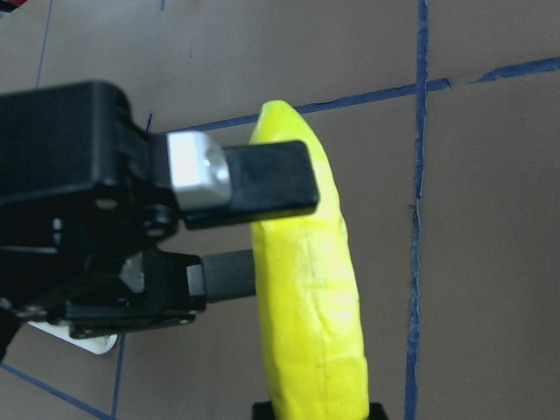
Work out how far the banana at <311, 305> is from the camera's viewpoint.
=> Around 12.9 cm
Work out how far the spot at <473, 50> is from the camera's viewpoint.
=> Around 34.7 cm
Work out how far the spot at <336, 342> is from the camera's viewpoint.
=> Around 12.7 cm
